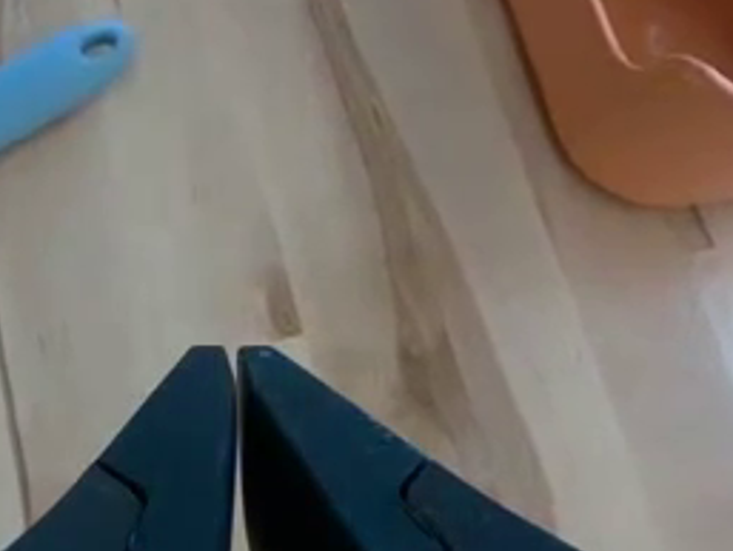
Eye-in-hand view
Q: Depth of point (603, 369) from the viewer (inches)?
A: 12.0
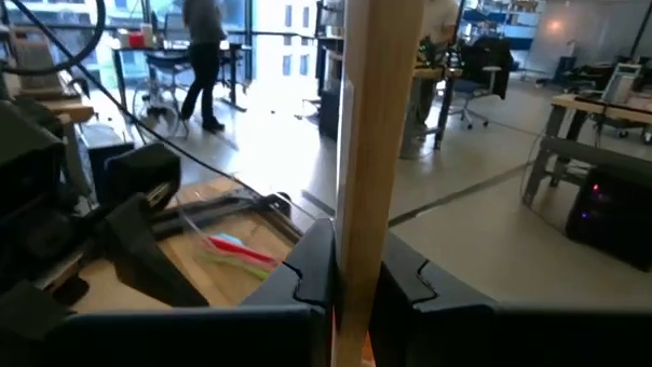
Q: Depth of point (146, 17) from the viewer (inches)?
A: 144.1
